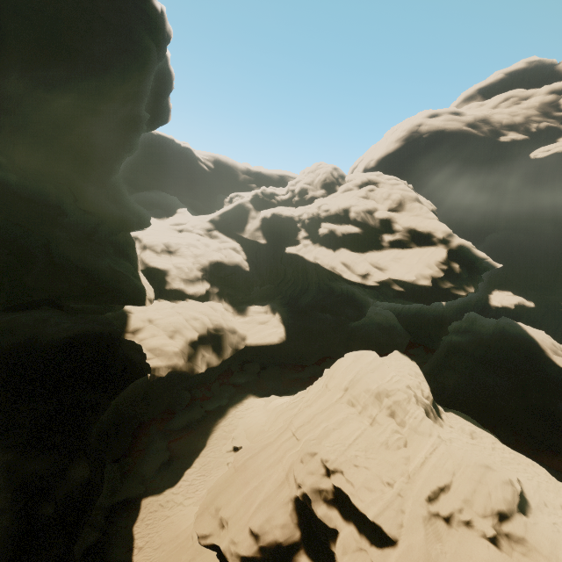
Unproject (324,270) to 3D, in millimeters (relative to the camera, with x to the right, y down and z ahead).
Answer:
(5018, -1267, 32438)

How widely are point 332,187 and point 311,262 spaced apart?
16.7 meters

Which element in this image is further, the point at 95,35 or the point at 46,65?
the point at 95,35

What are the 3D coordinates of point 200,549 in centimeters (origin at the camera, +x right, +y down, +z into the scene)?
(-373, 1246, 1305)

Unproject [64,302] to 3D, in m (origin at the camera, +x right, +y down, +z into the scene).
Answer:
(-11.67, 1.16, 15.15)

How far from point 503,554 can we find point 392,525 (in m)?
4.08

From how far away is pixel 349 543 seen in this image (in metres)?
10.6

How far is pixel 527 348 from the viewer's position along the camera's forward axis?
28.1 metres

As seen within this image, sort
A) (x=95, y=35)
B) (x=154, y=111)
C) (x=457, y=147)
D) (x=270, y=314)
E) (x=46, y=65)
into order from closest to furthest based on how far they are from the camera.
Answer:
(x=46, y=65) → (x=95, y=35) → (x=154, y=111) → (x=270, y=314) → (x=457, y=147)

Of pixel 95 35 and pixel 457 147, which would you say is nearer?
pixel 95 35

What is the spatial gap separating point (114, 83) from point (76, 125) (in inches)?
144

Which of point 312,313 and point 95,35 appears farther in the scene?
point 312,313

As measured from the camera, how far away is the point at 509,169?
63.2 m

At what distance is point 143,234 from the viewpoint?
33906 millimetres

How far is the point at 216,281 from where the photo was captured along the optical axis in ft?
113

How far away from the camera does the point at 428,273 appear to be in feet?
83.6

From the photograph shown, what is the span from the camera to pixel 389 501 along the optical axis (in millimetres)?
11352

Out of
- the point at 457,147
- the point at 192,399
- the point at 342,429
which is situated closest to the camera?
the point at 342,429

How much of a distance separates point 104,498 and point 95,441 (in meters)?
5.06

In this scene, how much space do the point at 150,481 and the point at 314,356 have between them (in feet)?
68.3

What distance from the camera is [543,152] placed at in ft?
194

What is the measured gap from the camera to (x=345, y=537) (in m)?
10.7

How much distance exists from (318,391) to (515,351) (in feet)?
76.7
